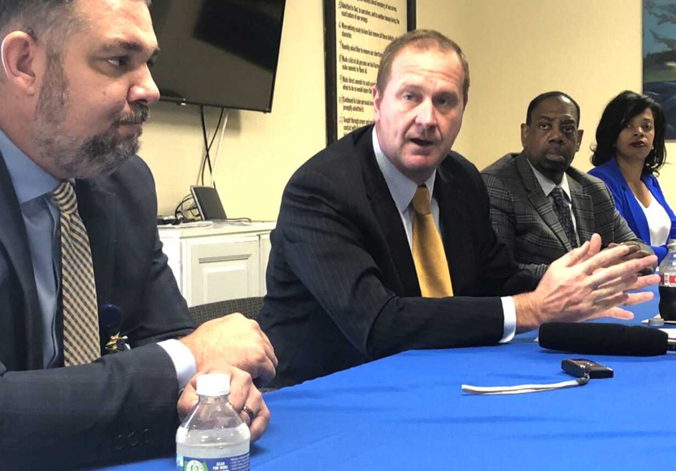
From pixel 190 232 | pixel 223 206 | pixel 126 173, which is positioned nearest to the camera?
pixel 126 173

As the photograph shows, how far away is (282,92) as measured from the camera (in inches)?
186

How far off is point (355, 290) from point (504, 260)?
68 cm

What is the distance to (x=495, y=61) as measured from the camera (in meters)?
6.80

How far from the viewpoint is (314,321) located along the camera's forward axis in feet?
6.94

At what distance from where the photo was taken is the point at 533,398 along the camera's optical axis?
1.36 metres

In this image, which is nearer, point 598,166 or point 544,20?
point 598,166

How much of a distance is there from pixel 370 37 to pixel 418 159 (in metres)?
3.43

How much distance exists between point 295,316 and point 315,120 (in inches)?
117

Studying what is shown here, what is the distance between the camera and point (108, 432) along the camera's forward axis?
1.05 meters

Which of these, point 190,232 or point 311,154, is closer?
point 190,232

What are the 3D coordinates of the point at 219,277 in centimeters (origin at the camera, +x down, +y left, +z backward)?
(16, 44, -346)

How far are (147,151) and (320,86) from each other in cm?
149

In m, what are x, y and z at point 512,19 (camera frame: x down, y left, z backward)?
(-1.57, -1.27, -6.74)

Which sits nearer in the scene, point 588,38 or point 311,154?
point 311,154

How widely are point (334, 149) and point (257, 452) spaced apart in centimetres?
127

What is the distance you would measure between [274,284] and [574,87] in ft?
15.9

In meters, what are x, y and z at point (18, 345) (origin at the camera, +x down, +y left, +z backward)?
(0.15, 0.45, -1.31)

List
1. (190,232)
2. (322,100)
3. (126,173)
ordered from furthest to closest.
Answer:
(322,100) → (190,232) → (126,173)

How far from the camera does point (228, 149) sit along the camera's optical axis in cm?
434

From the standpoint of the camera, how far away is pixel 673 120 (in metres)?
6.12

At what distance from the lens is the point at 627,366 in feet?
5.29

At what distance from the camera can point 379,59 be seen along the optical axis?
527 centimetres
